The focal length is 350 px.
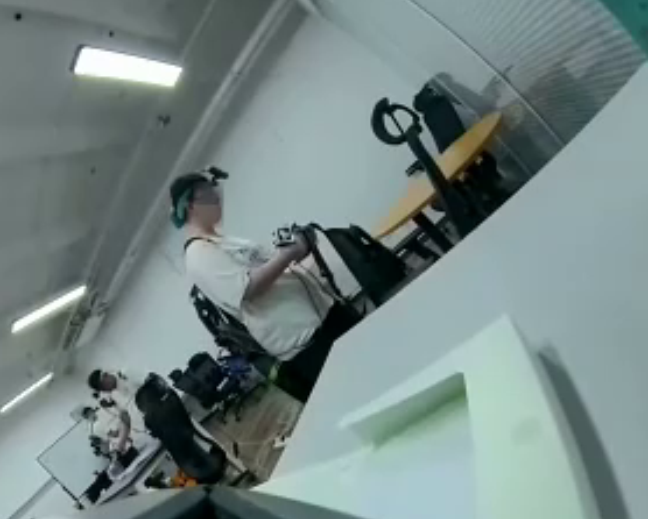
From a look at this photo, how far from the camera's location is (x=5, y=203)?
2.880 m

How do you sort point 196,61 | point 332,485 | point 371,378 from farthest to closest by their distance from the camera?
point 196,61 → point 371,378 → point 332,485

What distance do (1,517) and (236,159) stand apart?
21.447 ft

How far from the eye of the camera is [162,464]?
80.78 inches

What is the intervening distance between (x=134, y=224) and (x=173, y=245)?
2.142 feet

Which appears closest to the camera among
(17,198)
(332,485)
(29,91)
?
(332,485)

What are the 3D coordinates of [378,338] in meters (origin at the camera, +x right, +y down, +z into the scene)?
(0.122, 0.168, 0.769)

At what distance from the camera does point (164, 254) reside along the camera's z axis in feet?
16.003

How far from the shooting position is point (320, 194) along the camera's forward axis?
427.2cm

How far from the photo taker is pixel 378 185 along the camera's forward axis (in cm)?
409.4

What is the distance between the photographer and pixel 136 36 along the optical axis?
3184mm

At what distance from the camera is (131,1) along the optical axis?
2.627 meters

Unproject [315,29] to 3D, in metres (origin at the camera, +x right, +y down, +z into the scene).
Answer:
(0.028, -2.548, 3.742)

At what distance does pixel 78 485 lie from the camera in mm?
3689

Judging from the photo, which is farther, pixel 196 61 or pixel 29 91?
pixel 196 61

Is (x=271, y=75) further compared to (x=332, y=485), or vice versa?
(x=271, y=75)

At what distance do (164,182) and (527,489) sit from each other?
15.390 feet

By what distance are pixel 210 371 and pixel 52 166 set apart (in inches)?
135.70

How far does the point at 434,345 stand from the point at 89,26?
3.816m

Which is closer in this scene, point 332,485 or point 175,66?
point 332,485

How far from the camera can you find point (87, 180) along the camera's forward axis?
13.048ft

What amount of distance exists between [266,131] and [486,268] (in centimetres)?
399.6

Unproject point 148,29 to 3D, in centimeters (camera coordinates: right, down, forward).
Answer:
(-159.0, -241.4, 303.5)
